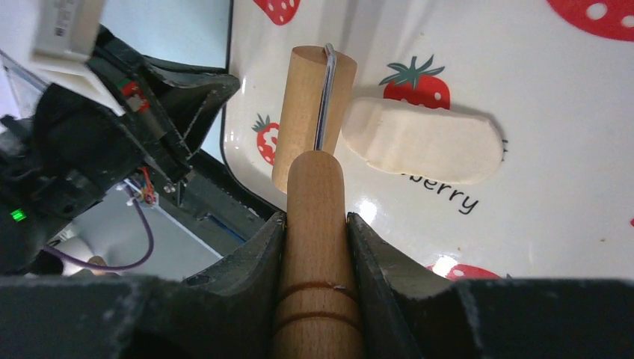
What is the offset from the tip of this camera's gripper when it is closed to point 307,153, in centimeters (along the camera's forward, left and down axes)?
(1.1, 0.5, -3.1)

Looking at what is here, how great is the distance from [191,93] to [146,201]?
31.9 centimetres

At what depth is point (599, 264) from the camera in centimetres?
21.2

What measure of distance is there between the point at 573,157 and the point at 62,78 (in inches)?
10.99

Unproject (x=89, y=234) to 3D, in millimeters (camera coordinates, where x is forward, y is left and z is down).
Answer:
(715, 517, 120)

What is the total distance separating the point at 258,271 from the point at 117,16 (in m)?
0.38

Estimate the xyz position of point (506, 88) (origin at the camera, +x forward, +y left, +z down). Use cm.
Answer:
(19.2, -11.3, -5.6)

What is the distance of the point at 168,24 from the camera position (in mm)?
307

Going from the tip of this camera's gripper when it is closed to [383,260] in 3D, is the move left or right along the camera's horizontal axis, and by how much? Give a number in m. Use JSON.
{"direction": "right", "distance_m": 0.018}

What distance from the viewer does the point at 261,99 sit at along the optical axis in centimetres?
29.1

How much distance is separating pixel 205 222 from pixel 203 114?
212 millimetres

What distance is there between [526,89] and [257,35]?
19.7 cm

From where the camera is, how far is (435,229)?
0.26 metres

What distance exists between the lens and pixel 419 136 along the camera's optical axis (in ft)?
0.75

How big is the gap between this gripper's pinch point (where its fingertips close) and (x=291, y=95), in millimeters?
84

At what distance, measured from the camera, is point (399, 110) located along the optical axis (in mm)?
226

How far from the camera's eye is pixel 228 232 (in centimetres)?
41.8

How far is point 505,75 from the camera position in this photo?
7.46 inches

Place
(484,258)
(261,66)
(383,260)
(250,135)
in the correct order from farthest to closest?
(250,135)
(261,66)
(484,258)
(383,260)

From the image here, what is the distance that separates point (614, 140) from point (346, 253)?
0.568 ft

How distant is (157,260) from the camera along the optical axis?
58.0 centimetres

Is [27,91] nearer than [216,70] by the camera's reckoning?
No

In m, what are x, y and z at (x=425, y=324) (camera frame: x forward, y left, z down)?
(0.050, -0.017, 0.023)

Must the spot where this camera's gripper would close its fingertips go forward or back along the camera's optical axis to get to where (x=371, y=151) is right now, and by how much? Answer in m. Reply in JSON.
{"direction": "forward", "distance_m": 0.104}

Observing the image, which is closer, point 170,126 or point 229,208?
point 170,126

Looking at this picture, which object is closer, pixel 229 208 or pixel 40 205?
pixel 40 205

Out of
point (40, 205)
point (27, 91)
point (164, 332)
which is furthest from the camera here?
point (27, 91)
